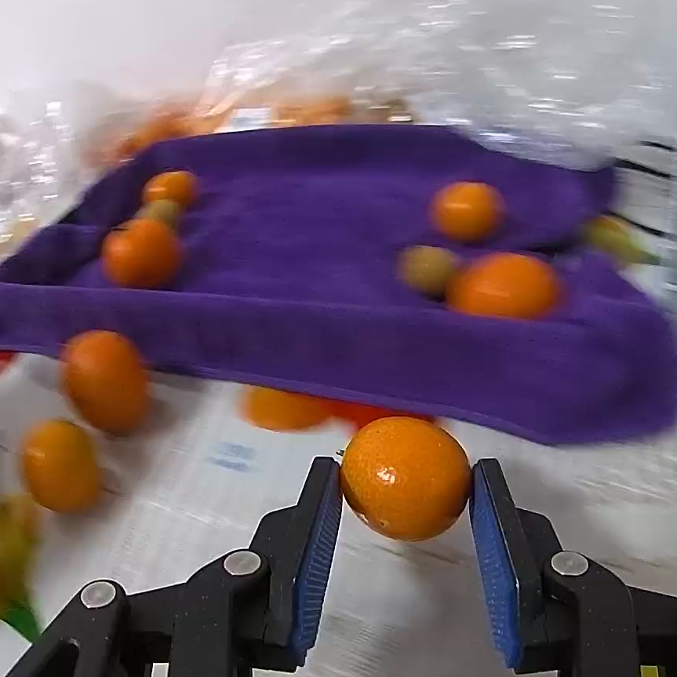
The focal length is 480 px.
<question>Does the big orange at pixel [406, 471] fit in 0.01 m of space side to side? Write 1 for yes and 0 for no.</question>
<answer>0</answer>
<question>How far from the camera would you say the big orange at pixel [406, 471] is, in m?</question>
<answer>0.107</answer>
